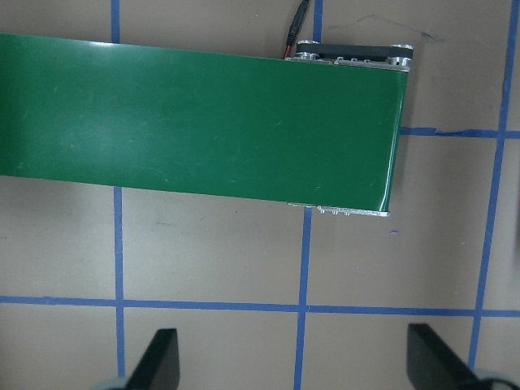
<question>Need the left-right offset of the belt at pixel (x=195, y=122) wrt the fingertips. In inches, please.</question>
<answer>left 3.3 in</answer>
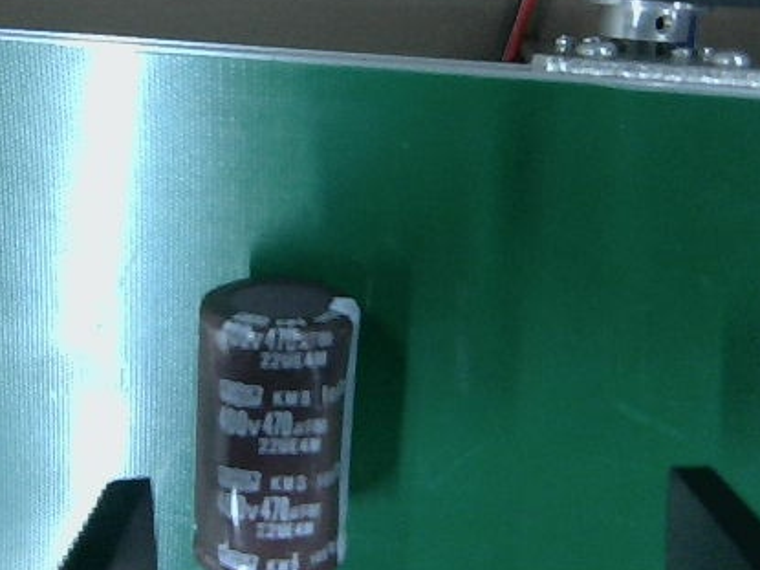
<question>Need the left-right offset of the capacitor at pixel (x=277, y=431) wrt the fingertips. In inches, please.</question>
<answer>left 0.9 in</answer>
